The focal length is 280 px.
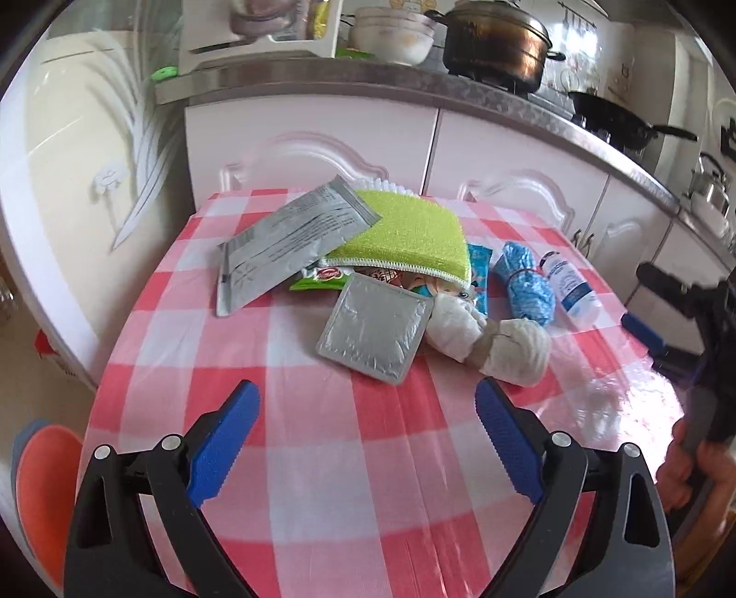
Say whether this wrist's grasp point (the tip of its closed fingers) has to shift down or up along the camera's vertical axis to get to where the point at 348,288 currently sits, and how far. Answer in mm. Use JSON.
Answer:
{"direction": "up", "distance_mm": 46}

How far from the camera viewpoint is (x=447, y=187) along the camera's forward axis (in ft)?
1.430

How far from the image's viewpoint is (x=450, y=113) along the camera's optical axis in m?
0.347

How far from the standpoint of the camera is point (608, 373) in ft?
0.659

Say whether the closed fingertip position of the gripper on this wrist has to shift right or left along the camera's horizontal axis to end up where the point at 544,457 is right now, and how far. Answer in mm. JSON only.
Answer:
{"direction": "right", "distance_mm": 50}

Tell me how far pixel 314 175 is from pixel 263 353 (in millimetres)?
326

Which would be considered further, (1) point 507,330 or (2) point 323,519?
(1) point 507,330

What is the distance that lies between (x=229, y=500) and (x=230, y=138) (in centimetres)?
45.7

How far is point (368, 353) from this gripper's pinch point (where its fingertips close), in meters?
0.054

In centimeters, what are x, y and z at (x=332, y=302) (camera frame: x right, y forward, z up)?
(-3.0, 22.9, 0.1)

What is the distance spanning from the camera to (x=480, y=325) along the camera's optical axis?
18.5 centimetres

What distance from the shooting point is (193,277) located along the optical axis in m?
0.231

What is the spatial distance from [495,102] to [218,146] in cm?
43.3

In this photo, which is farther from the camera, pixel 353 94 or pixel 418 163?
pixel 418 163

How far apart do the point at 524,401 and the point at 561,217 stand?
48.4cm

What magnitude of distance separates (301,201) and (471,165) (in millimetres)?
314

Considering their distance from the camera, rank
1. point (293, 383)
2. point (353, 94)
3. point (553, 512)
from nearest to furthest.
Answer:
point (553, 512)
point (293, 383)
point (353, 94)

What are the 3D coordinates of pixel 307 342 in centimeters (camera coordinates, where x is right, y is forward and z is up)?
(-4.5, 19.9, -2.7)

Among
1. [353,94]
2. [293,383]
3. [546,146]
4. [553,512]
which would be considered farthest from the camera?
[546,146]

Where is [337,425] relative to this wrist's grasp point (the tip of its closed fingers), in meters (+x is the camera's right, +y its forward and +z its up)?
(-0.019, 0.027, -0.037)

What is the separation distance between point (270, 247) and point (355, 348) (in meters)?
0.109

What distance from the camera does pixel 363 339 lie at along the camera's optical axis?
188 millimetres

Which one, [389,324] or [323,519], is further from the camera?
[389,324]

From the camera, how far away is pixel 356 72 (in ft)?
0.940

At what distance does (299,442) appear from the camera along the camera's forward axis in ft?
0.479

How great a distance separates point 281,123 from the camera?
34.6 centimetres

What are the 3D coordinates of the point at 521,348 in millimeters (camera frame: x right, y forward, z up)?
(101, 168, -29)
